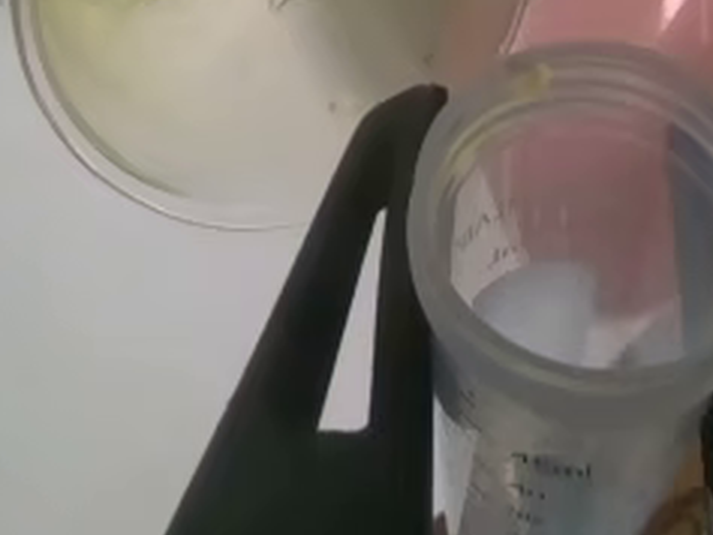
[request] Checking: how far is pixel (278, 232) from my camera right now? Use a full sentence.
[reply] From where the picture was taken, pixel (278, 232) is about 29.8cm away.
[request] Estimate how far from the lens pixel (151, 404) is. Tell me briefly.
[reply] The depth at pixel (151, 404) is 31.7cm.
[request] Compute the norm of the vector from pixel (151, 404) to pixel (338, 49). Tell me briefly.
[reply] Going straight from pixel (151, 404) to pixel (338, 49) covers 12.6cm.
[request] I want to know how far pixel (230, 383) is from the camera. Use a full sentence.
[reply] From where the picture was taken, pixel (230, 383) is about 32.6cm away.
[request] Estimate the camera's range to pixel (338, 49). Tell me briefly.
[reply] Pixel (338, 49) appears at a camera distance of 27.0cm.
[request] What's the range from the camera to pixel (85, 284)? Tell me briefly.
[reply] The z-distance from the camera to pixel (85, 284) is 28.1cm.
